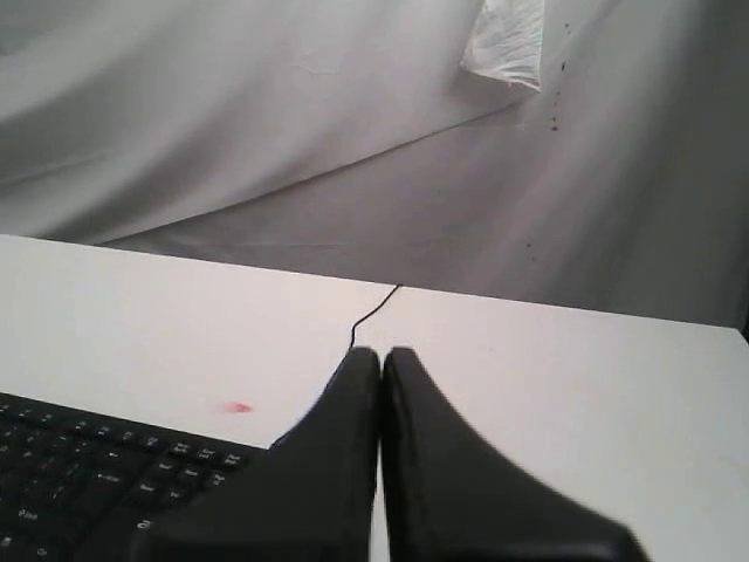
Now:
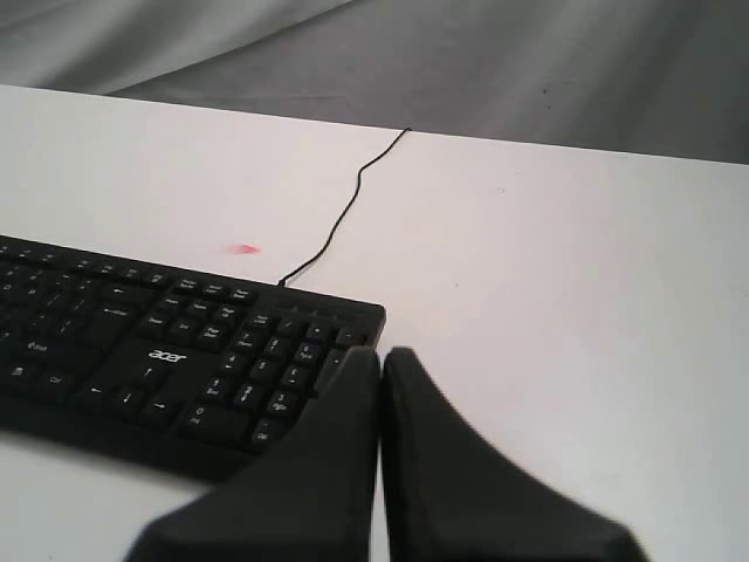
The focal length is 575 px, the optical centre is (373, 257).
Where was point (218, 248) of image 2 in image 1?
[213, 407]
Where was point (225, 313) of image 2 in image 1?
[216, 480]
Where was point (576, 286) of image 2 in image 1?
[565, 452]
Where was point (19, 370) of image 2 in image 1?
[7, 540]
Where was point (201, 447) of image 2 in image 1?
out of view
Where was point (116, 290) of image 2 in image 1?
[110, 454]
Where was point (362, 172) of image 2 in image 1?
[355, 328]
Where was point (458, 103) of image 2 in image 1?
[447, 255]
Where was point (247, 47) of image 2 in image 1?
[251, 201]
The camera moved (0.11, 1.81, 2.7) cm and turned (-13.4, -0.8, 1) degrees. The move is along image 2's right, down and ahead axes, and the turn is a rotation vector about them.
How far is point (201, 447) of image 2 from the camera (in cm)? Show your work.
Same point in image 1: out of view, so can't triangulate
Estimated depth: about 28.9 cm
